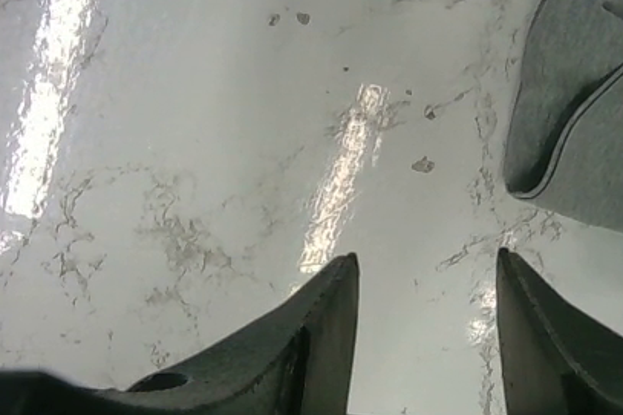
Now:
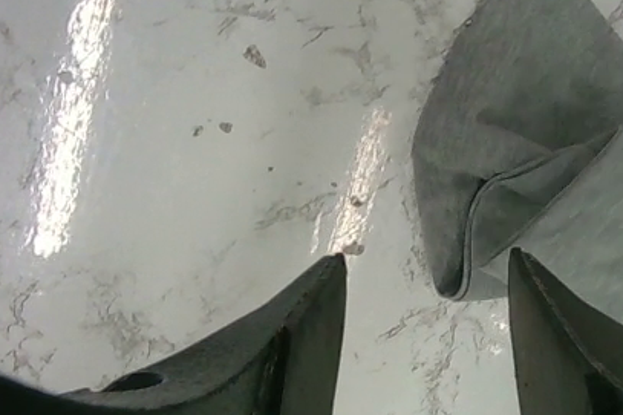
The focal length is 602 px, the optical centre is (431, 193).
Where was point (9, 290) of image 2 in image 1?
[61, 184]
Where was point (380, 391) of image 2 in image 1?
[436, 323]
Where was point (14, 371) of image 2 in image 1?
[61, 277]
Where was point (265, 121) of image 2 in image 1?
[344, 16]
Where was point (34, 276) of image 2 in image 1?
[89, 170]
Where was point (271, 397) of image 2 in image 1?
on the gripper
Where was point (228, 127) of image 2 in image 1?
[306, 19]
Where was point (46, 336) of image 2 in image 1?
[97, 239]
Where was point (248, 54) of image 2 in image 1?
out of view
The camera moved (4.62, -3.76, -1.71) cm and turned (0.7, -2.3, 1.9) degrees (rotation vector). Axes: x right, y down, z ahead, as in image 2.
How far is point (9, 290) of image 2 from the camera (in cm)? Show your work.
In image 1: (61, 184)
Lens distortion: small
Corrected for the turn = (61, 184) rotated by (-0.7, 2.3, -1.9) degrees = (94, 203)
Parallax in y = 203 - 290 = -87 px
Pixels from centre = 203 - 193 = 10 px
Depth = (focal length * move down - pixels from centre * move ahead) / parallax = (602 * (-3.76) - 10 * (-1.71)) / (-87) = (-2263.52 - (-17.1)) / (-87) = -2246.42 / (-87) = 25.8 cm
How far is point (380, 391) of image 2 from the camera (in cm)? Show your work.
In image 1: (436, 323)
Lens distortion: small
Corrected for the turn = (436, 323) rotated by (-0.7, 2.3, -1.9) degrees = (465, 330)
Parallax in x = 465 - 380 = 85 px
Pixels from centre = 465 - 431 = 34 px
Depth = (focal length * move right - pixels from centre * move ahead) / parallax = (602 * 4.62 - 34 * (-1.71)) / 85 = (2781.24 - (-58.14)) / 85 = 2839.38 / 85 = 33.4 cm
